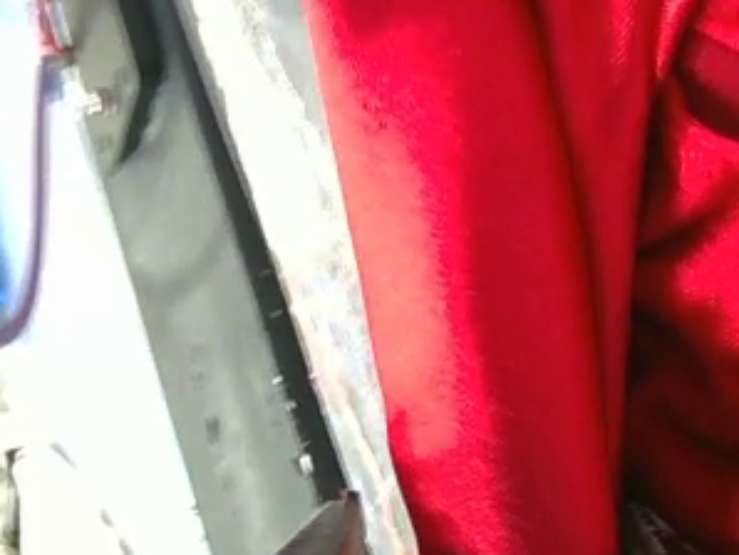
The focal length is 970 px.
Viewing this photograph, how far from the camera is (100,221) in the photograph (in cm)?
43.1

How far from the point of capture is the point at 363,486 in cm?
23.9

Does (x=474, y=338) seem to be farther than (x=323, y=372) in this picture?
No

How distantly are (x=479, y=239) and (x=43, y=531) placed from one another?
593mm

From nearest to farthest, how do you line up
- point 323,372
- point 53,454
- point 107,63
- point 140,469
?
point 323,372 → point 107,63 → point 140,469 → point 53,454

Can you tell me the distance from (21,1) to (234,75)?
272 mm

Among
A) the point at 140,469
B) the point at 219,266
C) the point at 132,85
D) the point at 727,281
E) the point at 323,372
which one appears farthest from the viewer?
the point at 140,469

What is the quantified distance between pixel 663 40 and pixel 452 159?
2.9 cm

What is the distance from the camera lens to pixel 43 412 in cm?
68.6

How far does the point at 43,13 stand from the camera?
41.4cm

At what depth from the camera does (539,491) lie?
0.118 metres

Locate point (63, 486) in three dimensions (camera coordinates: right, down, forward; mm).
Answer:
(-188, 131, 620)

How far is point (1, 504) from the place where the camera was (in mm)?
833

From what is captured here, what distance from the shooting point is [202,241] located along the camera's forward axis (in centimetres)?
31.3

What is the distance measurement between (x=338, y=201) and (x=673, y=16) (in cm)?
12.0

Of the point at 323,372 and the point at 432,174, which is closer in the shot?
the point at 432,174

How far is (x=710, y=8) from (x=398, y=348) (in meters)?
0.057

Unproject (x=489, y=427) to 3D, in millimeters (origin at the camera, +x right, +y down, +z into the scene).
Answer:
(15, 19, 120)

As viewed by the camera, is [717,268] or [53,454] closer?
[717,268]

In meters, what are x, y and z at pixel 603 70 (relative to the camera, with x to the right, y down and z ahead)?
(0.029, -0.026, 0.121)

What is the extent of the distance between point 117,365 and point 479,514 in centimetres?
35.7

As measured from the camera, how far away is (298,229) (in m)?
0.250

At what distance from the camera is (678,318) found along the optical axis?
0.407ft
